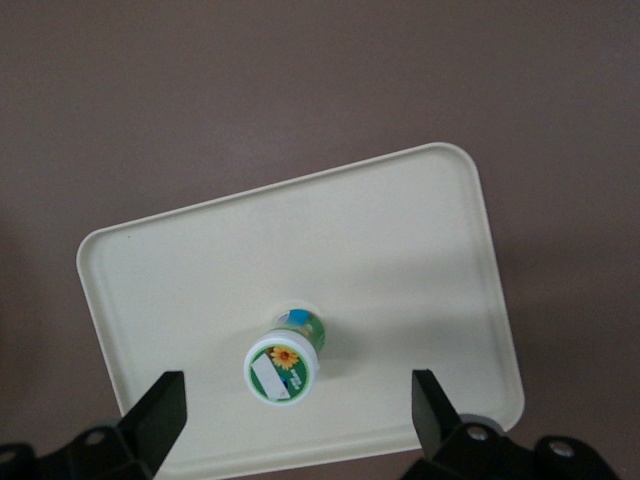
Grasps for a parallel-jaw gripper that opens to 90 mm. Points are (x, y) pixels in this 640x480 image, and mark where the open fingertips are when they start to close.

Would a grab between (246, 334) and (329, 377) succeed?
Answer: Yes

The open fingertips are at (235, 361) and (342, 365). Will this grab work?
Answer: Yes

